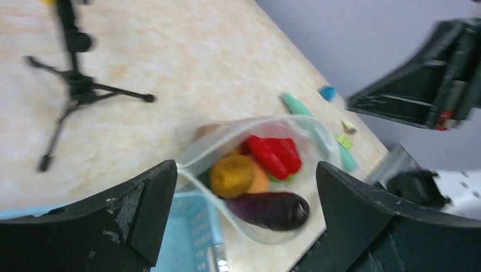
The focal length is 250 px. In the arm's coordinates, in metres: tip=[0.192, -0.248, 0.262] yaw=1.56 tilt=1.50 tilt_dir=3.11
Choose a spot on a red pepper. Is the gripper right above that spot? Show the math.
Red pepper: pixel (275, 153)
Where the gripper would land: (171, 248)
Offset right in the image ≈ 0.111 m
Offset up in the image ≈ 0.120 m
Image right, in the arm's axes = (cos(yaw), sin(yaw)) = (cos(1.56), sin(1.56)) = (0.011, 1.000)
Image up, in the arm's axes = (-sin(yaw), cos(yaw)) = (-1.000, 0.011)
Move = offset right × image right + offset up × image up = 0.111 × (0.011, 1.000) + 0.120 × (-1.000, 0.011) = (-0.119, 0.112) m
New position = tip + move = (0.192, -0.248) + (-0.119, 0.112) = (0.073, -0.136) m
Length of the move = √((-0.119)² + 0.112²) = 0.163 m
Lined up (within 0.02 m)? 0.163 ≥ 0.02, so no
